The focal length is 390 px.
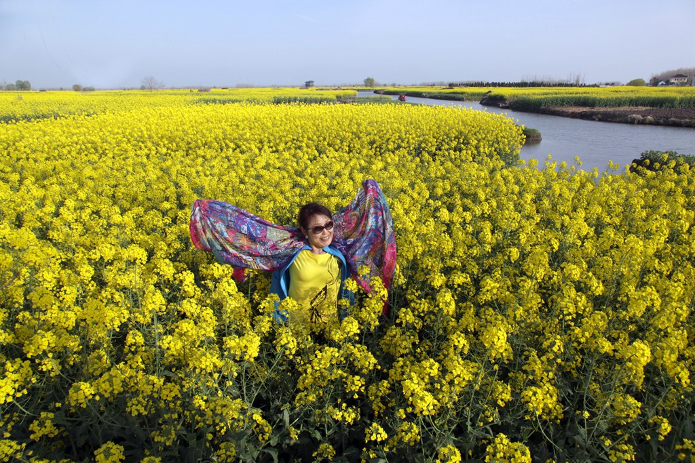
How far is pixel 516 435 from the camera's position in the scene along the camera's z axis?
265cm

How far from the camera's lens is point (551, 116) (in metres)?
35.1

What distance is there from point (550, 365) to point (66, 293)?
152 inches

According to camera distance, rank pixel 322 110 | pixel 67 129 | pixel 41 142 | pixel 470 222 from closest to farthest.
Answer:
1. pixel 470 222
2. pixel 41 142
3. pixel 67 129
4. pixel 322 110

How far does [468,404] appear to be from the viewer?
8.73 ft

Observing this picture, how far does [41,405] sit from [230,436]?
4.92ft

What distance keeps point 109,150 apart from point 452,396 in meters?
11.5

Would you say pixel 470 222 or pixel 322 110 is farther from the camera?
pixel 322 110

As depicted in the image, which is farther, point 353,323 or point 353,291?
point 353,291

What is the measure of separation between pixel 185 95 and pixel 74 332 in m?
45.0

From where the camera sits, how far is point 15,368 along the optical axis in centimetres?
251

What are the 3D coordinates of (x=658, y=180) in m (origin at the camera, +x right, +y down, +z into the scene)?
(6.60, -1.08, 8.22)

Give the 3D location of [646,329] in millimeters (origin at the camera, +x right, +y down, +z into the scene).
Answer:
(2663, 871, 3451)

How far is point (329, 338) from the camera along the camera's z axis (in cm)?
325

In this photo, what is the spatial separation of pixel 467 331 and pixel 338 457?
62.5 inches

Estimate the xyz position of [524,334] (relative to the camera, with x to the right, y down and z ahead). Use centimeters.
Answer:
(144, 84, 316)

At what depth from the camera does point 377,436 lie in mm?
2406

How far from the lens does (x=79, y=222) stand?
211 inches

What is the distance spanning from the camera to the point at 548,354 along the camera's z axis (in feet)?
9.40

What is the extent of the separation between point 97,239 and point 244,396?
10.3 ft

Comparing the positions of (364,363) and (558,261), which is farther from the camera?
(558,261)

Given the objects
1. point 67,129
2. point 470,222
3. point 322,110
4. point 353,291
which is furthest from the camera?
point 322,110

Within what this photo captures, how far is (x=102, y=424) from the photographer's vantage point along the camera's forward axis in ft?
8.56
